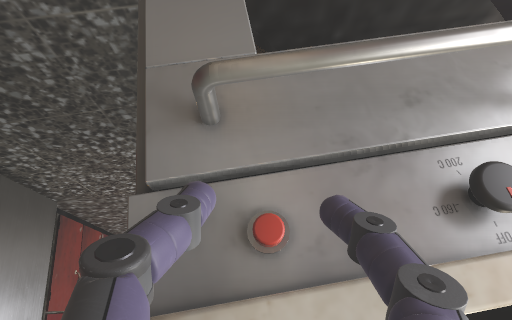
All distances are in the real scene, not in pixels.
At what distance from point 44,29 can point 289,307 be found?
3.319ft

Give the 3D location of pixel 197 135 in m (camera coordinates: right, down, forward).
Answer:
(-0.047, -0.020, 0.236)

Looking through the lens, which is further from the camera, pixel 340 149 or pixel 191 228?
pixel 340 149

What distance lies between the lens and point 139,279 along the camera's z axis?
0.084 meters

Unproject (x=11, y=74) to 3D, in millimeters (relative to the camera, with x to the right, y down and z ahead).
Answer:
(-792, -277, 947)

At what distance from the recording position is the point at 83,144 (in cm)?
136.0

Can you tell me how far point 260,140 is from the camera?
233 millimetres

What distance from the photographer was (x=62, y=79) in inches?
39.35

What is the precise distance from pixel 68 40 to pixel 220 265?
37.88 inches

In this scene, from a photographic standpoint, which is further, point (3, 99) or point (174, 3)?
point (3, 99)

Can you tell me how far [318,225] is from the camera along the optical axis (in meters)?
0.209

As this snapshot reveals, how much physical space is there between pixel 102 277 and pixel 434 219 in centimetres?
21.5

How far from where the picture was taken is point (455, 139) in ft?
0.797

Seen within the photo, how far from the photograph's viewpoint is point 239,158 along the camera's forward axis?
0.742 feet

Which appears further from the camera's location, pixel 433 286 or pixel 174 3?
pixel 174 3

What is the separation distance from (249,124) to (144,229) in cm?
15.5

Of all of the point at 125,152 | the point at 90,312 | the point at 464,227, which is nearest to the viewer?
the point at 90,312

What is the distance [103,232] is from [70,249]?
60.1 centimetres

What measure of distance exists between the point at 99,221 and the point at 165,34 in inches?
95.92

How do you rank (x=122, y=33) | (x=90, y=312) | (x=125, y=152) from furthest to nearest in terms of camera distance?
1. (x=125, y=152)
2. (x=122, y=33)
3. (x=90, y=312)

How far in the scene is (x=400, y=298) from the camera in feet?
0.268

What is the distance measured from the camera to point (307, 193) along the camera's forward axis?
0.720ft

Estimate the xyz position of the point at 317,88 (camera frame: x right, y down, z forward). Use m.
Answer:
(0.054, -0.062, 0.255)
